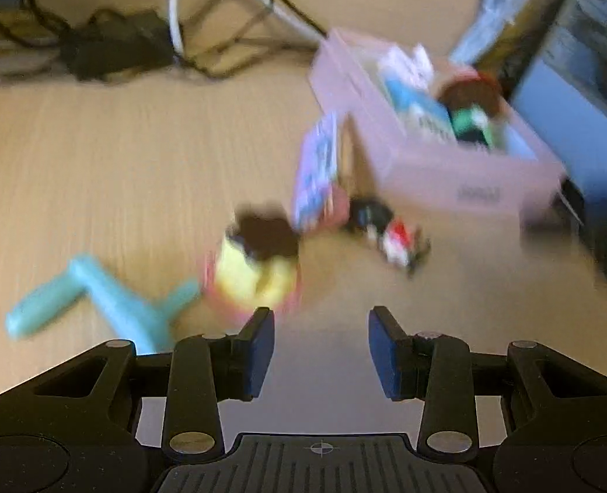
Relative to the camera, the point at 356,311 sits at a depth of twenty-five centimetres.
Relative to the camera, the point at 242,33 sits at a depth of forty-two centimetres.
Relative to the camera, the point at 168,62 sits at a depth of thirty-six centimetres.
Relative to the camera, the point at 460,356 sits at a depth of nine centimetres.
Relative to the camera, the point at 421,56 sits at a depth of thirty-nine centimetres.
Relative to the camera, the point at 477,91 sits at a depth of thirty-eight centimetres.
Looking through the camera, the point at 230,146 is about thirty-two centimetres away.
